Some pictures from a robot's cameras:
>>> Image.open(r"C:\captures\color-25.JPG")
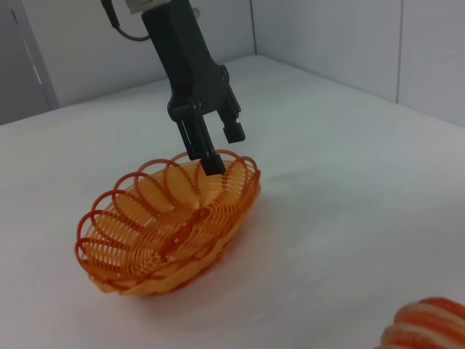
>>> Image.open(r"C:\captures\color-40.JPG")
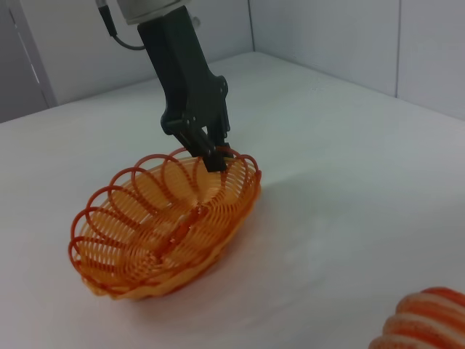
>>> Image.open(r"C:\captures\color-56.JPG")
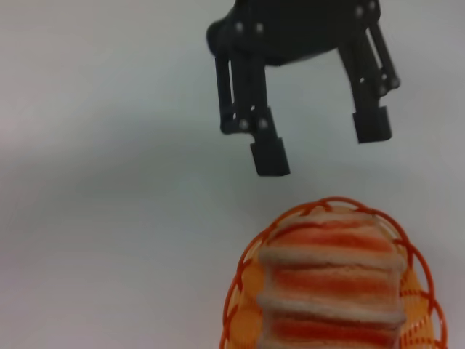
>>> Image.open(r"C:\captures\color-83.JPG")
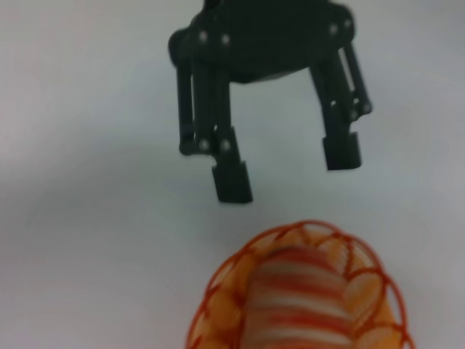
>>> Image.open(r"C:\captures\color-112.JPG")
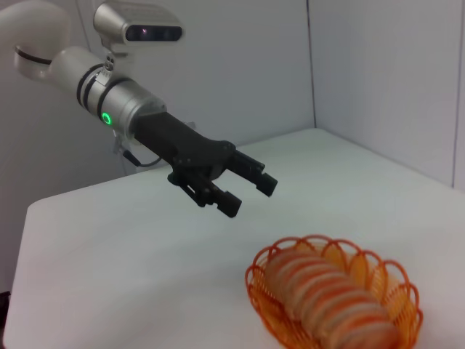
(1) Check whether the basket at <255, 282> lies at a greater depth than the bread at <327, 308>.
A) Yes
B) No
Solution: A
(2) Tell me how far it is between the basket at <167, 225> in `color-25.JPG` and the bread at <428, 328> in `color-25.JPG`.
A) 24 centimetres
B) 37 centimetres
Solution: A
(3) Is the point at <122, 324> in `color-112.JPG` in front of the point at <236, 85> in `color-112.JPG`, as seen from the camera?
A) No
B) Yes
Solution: B
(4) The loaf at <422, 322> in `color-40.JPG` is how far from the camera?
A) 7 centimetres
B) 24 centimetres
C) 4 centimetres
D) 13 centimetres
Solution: B
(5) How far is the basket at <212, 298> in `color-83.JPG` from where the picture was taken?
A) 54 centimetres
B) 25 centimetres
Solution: B
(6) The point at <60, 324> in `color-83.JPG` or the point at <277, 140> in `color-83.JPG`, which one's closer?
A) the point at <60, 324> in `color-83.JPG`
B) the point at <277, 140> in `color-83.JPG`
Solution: A
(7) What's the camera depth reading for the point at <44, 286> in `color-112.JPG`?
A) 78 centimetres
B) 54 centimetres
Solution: B
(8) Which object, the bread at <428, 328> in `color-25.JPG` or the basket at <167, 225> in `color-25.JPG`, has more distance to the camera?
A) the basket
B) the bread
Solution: A
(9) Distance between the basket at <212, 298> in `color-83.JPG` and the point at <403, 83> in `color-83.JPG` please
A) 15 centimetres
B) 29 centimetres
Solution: B
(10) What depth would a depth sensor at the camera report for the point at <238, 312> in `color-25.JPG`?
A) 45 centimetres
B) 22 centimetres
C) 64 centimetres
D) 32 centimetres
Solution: D
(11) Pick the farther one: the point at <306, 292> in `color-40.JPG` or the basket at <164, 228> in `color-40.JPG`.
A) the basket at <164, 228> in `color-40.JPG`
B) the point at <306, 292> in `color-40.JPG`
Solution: A
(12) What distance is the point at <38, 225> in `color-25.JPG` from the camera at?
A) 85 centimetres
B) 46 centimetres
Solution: B
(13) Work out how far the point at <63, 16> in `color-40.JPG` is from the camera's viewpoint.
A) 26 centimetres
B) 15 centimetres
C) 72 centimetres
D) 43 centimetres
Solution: C
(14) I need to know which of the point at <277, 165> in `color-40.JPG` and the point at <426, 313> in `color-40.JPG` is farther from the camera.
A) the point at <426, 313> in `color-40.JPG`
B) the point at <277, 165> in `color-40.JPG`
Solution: B
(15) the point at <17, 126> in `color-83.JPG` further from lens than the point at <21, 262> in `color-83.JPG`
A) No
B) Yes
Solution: B
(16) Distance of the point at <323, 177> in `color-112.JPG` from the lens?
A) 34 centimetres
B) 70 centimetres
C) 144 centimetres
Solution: B
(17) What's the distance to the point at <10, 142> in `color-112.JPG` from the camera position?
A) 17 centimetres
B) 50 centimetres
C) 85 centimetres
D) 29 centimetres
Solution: C
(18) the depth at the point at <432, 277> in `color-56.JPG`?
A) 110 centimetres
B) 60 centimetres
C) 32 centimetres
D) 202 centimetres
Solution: C
